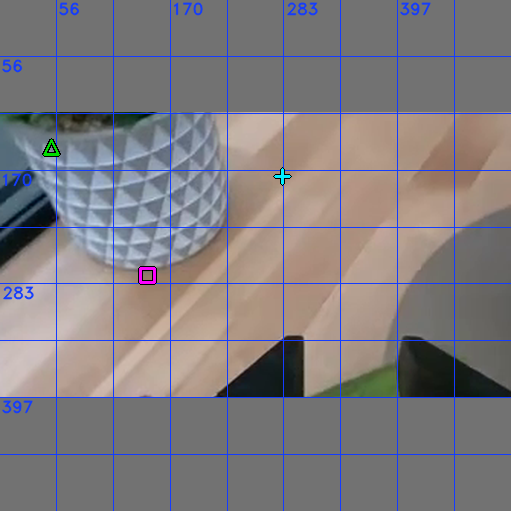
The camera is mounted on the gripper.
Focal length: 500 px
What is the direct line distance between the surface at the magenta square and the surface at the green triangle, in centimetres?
12.6 cm
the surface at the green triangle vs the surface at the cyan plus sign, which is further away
the surface at the cyan plus sign
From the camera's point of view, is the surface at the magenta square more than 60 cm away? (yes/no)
no
